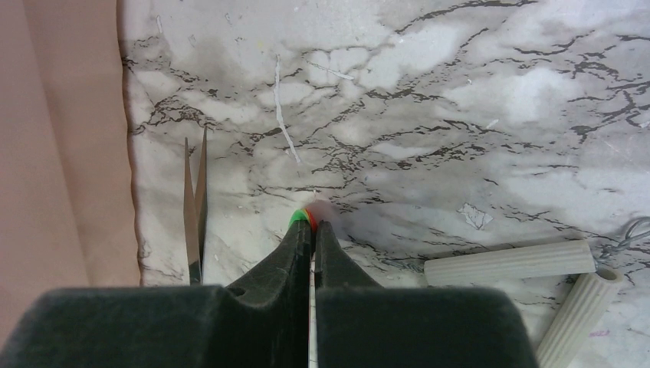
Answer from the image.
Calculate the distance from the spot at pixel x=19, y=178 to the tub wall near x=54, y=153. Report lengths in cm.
1.5 cm
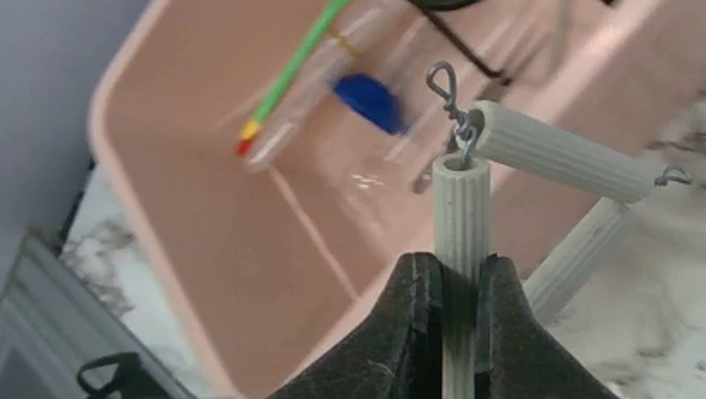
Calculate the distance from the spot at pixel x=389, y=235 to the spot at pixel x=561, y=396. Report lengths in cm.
37.9 cm
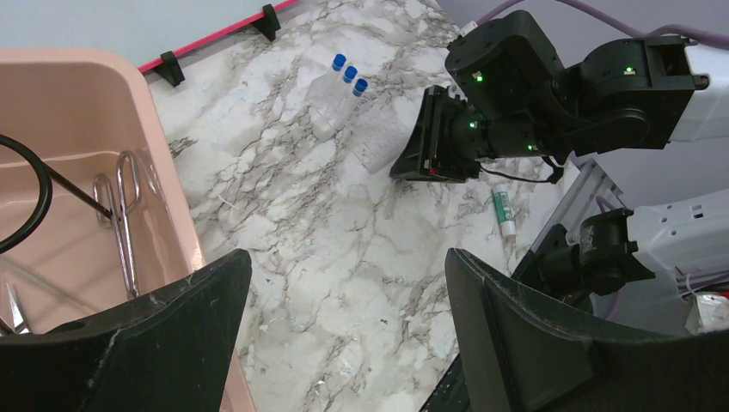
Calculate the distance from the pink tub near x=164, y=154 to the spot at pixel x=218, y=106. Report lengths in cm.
21.4 cm
